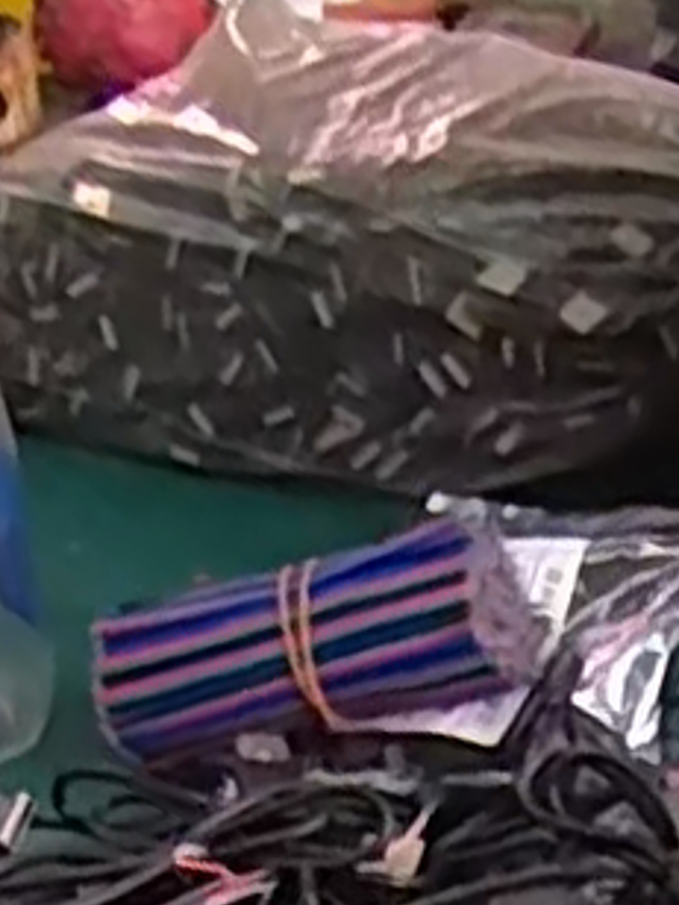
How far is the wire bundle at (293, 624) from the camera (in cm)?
46.5
